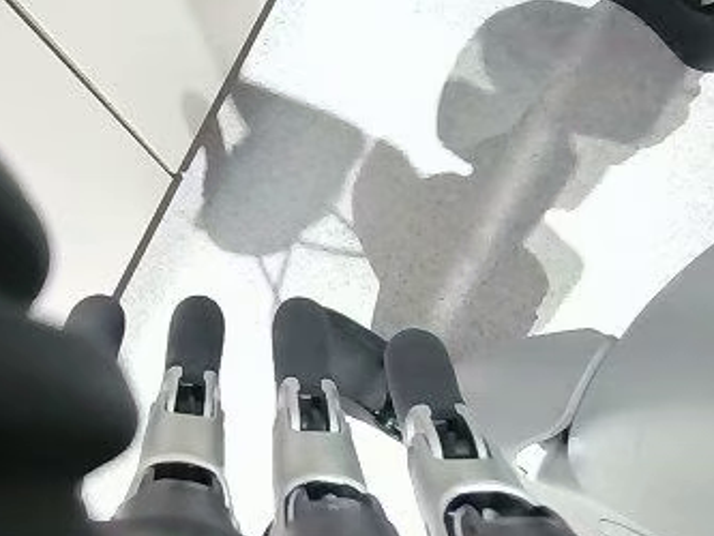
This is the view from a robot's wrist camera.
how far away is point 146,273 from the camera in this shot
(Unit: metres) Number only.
0.450
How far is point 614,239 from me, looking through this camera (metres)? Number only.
0.523
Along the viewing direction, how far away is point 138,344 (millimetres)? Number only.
448
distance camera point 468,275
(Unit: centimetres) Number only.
50.0
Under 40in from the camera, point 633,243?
Yes.
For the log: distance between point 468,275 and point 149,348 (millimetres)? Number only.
240
